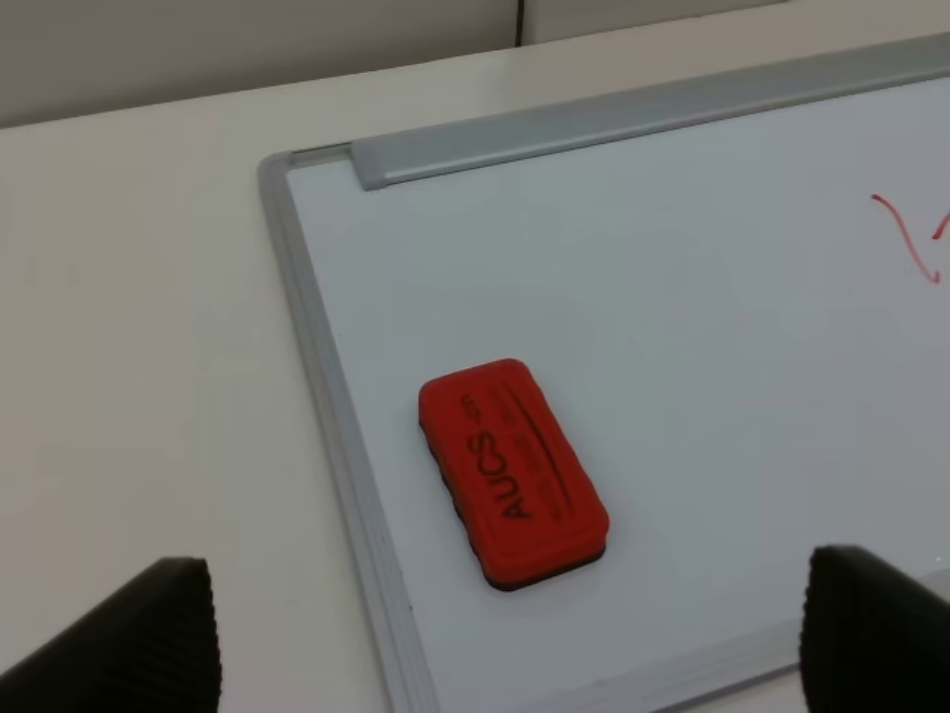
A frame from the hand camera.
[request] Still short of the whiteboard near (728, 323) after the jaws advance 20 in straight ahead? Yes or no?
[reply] no
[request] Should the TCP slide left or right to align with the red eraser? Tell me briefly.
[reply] From what I can see, right.
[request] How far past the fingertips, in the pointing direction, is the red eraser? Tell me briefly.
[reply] Approximately 8.8 in.
